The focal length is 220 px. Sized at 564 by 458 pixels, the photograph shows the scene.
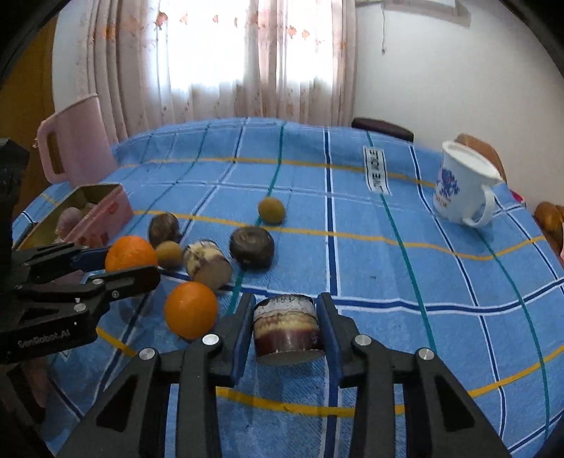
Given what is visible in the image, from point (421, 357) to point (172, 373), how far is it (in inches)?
3.62

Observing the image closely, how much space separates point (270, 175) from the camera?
302 mm

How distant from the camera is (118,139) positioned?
0.721 metres

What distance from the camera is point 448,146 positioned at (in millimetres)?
217

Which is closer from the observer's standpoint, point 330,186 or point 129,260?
point 129,260

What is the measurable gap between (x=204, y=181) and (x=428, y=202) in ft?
1.119

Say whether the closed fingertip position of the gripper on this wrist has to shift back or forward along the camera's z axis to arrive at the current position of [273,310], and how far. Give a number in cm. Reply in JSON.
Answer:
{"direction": "back", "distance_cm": 3.2}

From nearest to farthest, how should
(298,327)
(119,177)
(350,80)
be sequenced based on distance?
(298,327) < (119,177) < (350,80)

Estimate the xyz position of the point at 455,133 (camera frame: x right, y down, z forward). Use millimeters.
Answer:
(1699, -1082, 1430)

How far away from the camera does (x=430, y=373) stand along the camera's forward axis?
5.1 centimetres

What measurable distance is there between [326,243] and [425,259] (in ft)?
0.347

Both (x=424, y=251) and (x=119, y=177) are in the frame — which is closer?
(x=424, y=251)

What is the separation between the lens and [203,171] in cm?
32.0

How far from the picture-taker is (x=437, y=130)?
1562 millimetres

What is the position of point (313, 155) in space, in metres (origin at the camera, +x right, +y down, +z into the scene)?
(0.047, -0.140, 0.323)

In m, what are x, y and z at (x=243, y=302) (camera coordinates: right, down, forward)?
(-0.021, 0.030, 0.105)

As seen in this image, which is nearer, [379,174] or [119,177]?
[379,174]

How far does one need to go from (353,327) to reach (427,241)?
18.3 centimetres

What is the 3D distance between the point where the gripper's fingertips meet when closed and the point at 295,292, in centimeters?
3.3

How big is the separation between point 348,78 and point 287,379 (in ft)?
8.080

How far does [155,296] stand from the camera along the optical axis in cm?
15.2

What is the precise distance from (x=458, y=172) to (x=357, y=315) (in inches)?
9.01

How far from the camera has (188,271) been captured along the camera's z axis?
146 millimetres

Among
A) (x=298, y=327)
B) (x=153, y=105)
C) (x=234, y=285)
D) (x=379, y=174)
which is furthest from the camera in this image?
(x=153, y=105)

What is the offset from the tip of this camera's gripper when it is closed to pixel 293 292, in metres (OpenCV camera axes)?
(0.006, 0.001, 0.031)

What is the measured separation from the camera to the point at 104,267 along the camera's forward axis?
0.132 meters

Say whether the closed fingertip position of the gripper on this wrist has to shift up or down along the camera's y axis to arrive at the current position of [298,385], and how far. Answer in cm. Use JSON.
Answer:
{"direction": "down", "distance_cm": 4.9}
